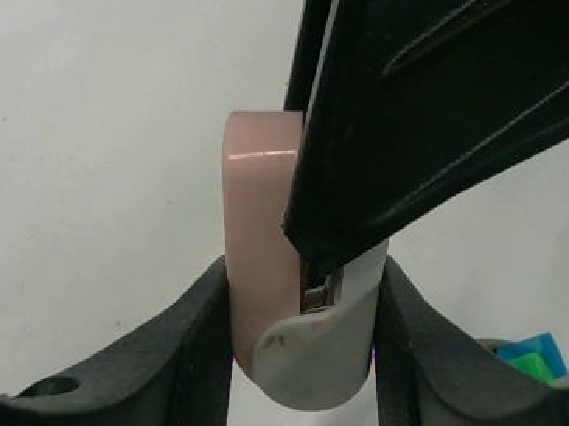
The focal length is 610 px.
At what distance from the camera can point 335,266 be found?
0.107m

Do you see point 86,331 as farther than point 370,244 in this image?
Yes

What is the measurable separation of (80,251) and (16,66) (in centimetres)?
18.5

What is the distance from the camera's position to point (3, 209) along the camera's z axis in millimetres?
452

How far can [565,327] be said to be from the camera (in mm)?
471

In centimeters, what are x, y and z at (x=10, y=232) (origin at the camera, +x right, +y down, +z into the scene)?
(-19.3, 1.3, 44.4)

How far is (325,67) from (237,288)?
0.055 meters

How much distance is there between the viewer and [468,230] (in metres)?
0.504

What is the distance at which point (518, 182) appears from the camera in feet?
1.774

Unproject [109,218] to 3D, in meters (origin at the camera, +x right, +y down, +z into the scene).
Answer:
(-0.129, 0.004, 0.461)

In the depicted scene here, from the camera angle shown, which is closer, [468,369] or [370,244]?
[468,369]

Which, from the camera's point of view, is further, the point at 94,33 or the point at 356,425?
the point at 94,33

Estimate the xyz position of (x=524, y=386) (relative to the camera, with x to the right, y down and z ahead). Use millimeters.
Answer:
(30, 21, 73)

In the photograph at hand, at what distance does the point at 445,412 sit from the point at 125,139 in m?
0.467

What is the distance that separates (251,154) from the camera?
0.381 ft

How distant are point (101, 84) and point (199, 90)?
0.267 feet

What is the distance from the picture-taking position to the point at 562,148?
0.571m

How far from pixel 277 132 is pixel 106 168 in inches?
15.31

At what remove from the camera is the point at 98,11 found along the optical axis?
0.567m

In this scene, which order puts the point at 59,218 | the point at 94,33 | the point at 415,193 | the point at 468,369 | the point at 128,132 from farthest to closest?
1. the point at 94,33
2. the point at 128,132
3. the point at 59,218
4. the point at 415,193
5. the point at 468,369

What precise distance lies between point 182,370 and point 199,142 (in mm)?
431

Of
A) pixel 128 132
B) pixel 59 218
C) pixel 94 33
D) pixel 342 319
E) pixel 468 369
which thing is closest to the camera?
pixel 468 369

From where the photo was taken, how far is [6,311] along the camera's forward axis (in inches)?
16.37
